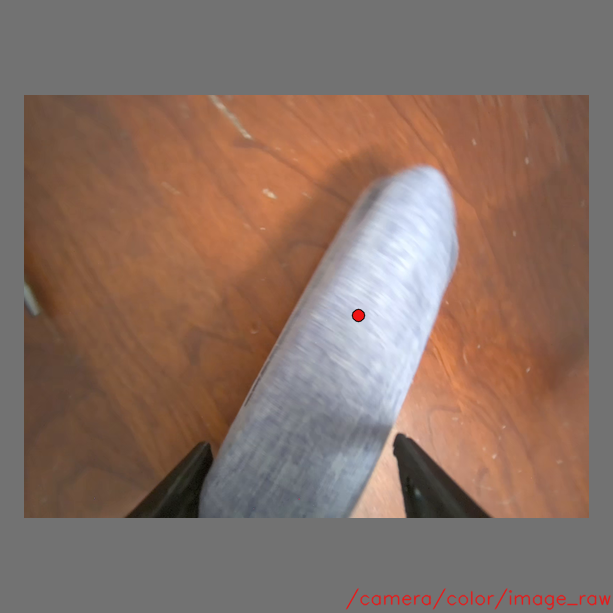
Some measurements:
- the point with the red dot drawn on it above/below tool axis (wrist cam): 2 inches up.
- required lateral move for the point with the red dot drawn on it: Right.
